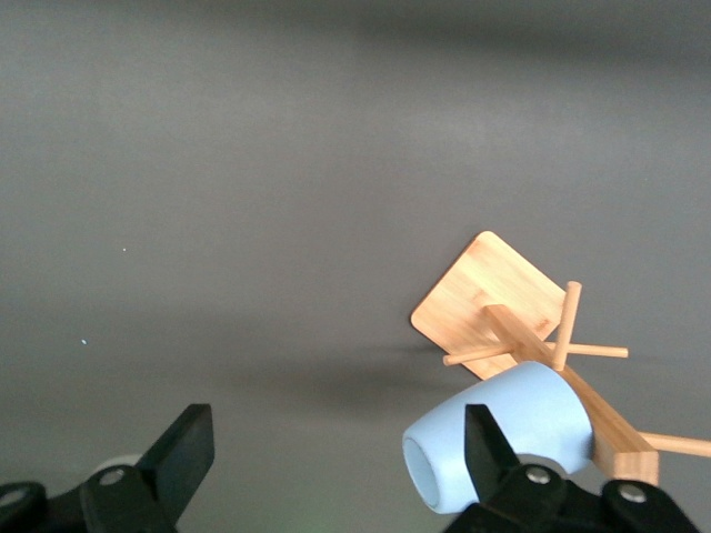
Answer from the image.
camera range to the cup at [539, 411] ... 10.7 inches
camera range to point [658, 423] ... 23.4 inches
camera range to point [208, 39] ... 21.2 inches
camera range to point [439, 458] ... 10.2 inches
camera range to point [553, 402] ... 10.9 inches
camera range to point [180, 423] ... 5.3 inches
